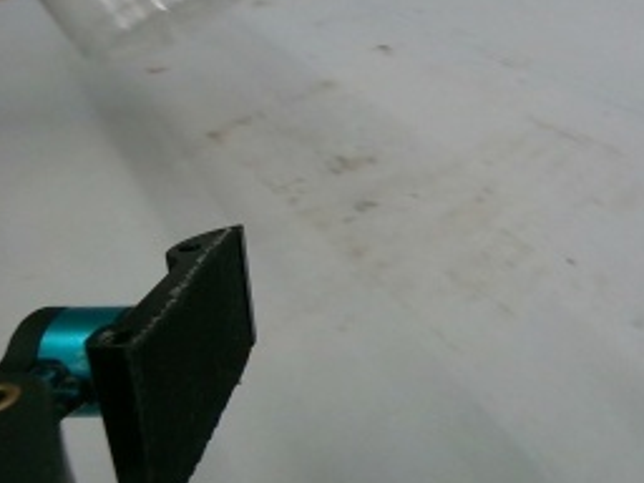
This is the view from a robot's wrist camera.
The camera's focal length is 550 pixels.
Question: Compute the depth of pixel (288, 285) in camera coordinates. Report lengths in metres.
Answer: 0.199 m.

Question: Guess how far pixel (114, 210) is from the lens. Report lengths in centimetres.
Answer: 24.8 cm.

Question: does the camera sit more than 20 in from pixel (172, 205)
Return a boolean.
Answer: False

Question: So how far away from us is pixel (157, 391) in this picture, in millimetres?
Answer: 72 mm.

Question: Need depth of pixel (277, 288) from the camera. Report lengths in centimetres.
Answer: 19.9 cm.

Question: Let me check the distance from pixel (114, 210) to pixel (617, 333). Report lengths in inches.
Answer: 8.0 in.

